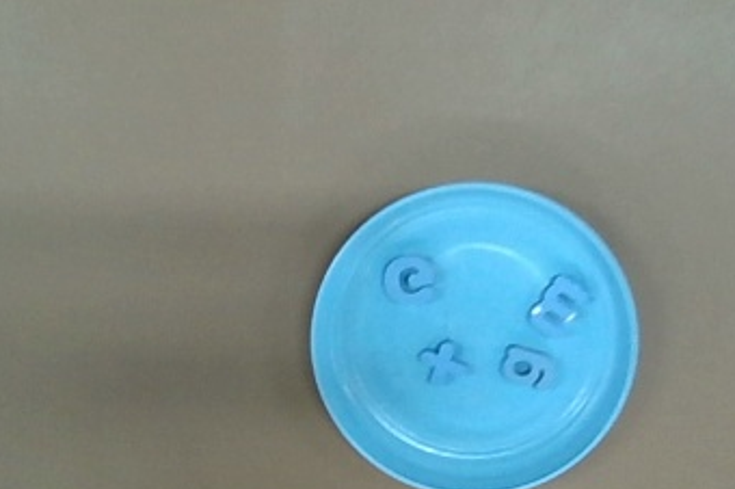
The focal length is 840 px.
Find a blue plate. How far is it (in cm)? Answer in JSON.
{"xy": [472, 319], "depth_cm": 52.4}
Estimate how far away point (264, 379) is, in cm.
54.3
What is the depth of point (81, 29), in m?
0.496
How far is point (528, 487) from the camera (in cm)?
52.7
